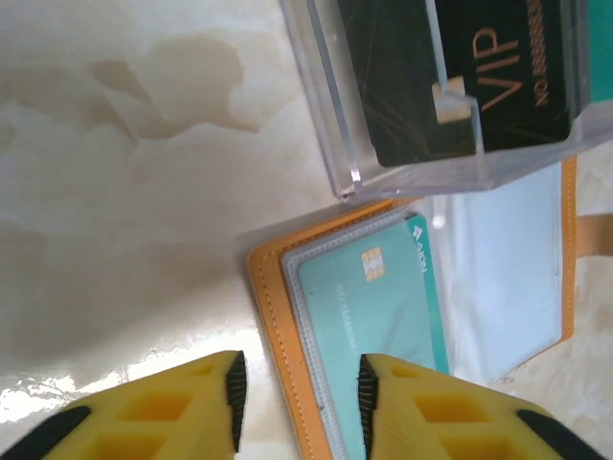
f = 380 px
**Question:** Pixel (x=277, y=26) is further than pixel (x=482, y=423) by how much? Roughly is fine.
**Answer:** 2 inches

**Question:** Pixel (x=549, y=349) is further than pixel (x=492, y=293) by how much?
Options: 4 inches | 2 inches
**Answer:** 2 inches

**Question:** Pixel (x=592, y=304) is further than pixel (x=58, y=30) by how much?
Options: 4 inches | 5 inches
**Answer:** 5 inches

**Question:** How far into the scene is pixel (x=162, y=296), counting from the camera?
Options: 8 inches | 4 inches
**Answer:** 4 inches

**Question:** I want to know how far pixel (x=592, y=304) is from pixel (x=492, y=293).
Options: 3 inches | 4 inches
**Answer:** 4 inches

**Question:** So how far is pixel (x=277, y=26) from pixel (x=482, y=423)?
Options: 19 inches | 38 inches | 4 inches | 9 inches
**Answer:** 4 inches

**Question:** need distance pixel (x=162, y=296) to pixel (x=549, y=349)
Options: 16 inches | 8 inches | 29 inches
**Answer:** 8 inches

